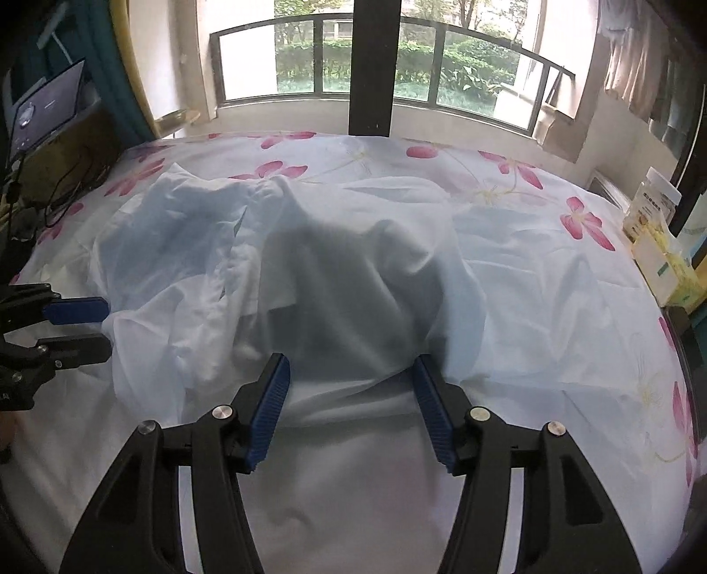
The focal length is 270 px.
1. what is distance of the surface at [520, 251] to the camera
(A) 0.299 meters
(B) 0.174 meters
B
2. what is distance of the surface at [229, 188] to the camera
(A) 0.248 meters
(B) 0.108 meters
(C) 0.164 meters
C
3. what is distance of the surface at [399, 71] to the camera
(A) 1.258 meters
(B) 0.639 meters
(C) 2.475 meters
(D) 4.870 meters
A
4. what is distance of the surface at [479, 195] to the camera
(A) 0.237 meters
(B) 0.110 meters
A
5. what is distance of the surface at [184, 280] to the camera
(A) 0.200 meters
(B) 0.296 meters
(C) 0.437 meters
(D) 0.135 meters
D
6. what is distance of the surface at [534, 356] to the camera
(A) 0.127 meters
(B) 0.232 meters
A
